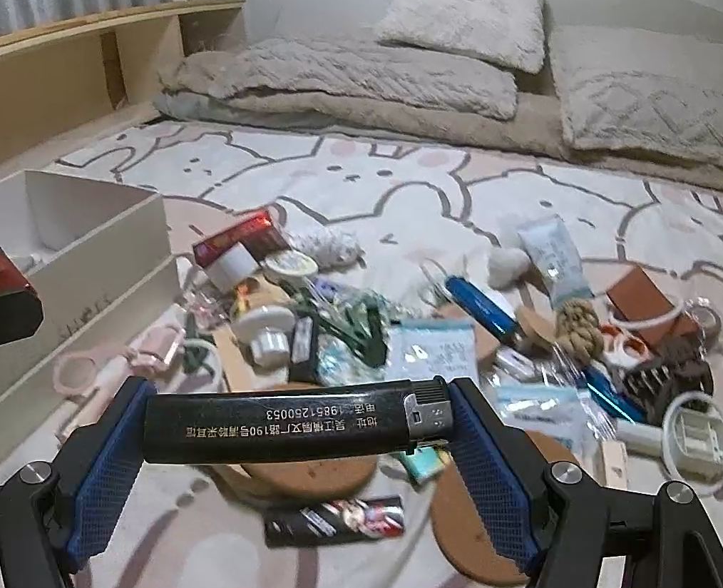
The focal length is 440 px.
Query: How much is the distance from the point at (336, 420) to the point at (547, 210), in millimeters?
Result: 559
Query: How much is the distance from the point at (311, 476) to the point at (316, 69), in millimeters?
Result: 841
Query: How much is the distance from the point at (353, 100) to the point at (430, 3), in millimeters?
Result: 324
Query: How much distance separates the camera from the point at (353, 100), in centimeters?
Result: 83.9
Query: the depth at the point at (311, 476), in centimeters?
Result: 24.1
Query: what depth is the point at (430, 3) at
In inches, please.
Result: 33.3
